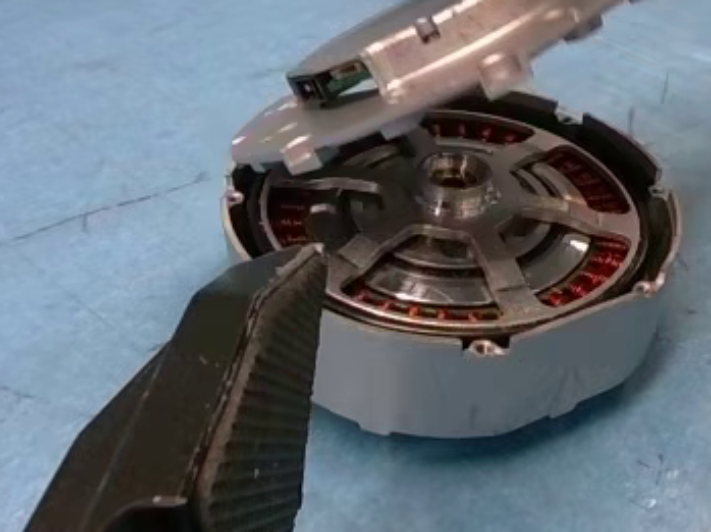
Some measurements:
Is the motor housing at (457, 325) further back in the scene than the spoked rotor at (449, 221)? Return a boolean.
false

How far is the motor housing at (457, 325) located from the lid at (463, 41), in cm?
about 5 cm

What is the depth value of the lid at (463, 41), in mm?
about 132 mm

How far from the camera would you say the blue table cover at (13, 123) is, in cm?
about 25 cm

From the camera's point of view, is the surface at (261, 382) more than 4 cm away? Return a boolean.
true

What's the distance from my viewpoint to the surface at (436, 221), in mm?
about 161 mm

